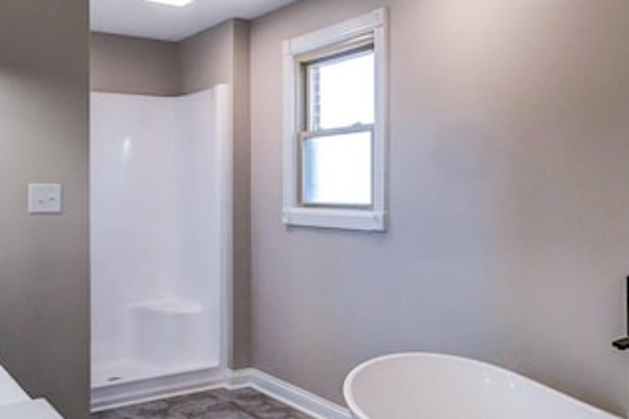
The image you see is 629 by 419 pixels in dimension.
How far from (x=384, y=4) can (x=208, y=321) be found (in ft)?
8.14

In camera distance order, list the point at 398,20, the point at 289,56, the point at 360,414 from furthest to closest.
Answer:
the point at 289,56
the point at 398,20
the point at 360,414

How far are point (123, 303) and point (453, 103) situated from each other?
3.07 meters

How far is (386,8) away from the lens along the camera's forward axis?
3325 millimetres

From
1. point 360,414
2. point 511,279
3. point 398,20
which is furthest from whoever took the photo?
point 398,20

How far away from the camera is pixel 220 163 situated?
14.7 feet

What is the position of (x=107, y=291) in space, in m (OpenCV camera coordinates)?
(-1.47, 0.57, 4.96)

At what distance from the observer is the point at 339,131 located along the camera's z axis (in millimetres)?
3734

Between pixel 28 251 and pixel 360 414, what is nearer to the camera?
pixel 360 414

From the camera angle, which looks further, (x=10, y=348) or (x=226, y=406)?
(x=226, y=406)

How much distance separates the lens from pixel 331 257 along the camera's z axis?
3.81 meters

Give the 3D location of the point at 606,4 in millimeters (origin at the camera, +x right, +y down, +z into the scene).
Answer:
(1051, -737, 2311)

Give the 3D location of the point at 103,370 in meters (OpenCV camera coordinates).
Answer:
(-1.42, 1.08, 4.75)

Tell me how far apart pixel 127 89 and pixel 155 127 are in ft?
1.10

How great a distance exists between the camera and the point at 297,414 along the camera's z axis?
13.1 feet

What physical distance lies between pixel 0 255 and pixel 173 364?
79.4 inches

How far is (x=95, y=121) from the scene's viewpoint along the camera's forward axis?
4855 millimetres

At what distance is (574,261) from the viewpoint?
2.49 metres

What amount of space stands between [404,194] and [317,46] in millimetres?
1085

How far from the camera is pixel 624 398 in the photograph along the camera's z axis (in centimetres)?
235

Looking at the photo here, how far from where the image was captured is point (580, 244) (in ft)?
8.08

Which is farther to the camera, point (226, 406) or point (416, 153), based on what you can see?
point (226, 406)

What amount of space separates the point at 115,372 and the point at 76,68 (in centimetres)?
241
